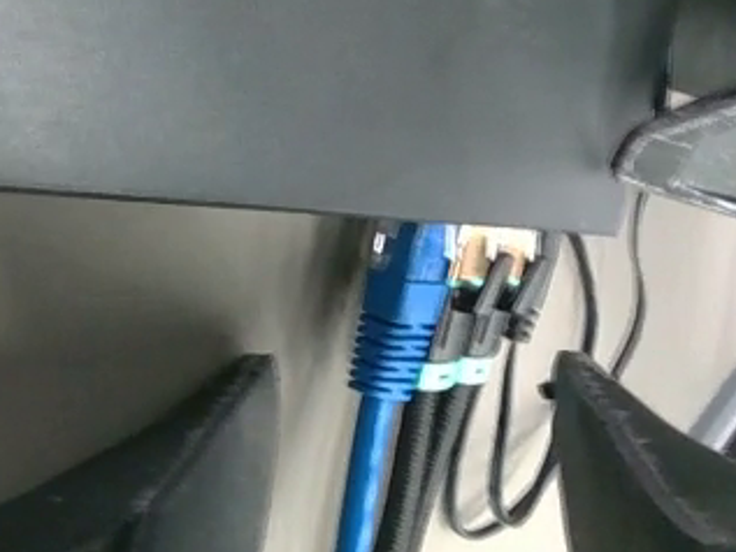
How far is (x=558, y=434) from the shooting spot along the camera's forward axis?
0.450 feet

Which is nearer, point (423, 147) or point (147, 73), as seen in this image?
point (147, 73)

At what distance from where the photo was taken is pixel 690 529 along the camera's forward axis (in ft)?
0.25

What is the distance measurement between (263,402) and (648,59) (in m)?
0.11

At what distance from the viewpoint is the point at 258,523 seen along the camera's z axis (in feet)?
0.43

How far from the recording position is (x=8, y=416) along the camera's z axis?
0.12 metres

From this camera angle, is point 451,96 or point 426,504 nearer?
point 451,96

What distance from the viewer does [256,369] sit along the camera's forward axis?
0.449ft

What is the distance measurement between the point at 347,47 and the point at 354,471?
0.08m

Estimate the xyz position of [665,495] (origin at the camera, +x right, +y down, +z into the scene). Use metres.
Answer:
(0.029, 0.021, 0.086)

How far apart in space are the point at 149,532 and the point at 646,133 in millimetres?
120

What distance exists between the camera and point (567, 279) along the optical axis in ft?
0.80

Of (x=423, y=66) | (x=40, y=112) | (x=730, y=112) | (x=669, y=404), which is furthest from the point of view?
(x=669, y=404)

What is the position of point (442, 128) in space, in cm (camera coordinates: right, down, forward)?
(1.1, -2.2, 13.2)

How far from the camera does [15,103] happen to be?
80mm

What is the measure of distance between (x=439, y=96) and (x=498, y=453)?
126mm

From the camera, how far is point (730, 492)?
87 mm

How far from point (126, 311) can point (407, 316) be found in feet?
0.16

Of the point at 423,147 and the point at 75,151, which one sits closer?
the point at 75,151

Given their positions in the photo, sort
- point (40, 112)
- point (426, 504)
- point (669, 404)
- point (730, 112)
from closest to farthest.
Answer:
point (40, 112) < point (730, 112) < point (426, 504) < point (669, 404)

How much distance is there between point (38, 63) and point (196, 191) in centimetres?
2.3

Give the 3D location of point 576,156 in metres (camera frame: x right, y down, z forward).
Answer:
(0.039, -0.022, 0.169)

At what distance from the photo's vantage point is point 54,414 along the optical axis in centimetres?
12.5
